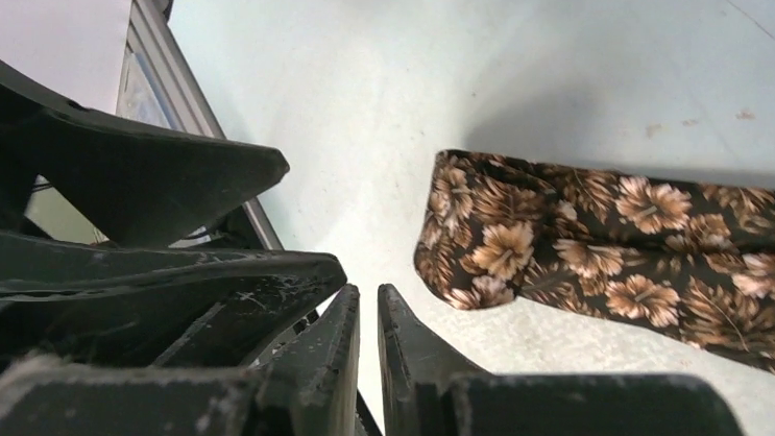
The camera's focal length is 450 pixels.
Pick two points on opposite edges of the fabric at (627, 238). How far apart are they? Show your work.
Real size ≈ 6.0 cm
Endpoints: (610, 320), (641, 176)
Size in pixels = √((641 - 610)² + (320 - 176)²) = 147 px
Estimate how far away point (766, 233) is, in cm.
14.6
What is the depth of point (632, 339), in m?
0.192
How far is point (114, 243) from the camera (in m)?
0.185
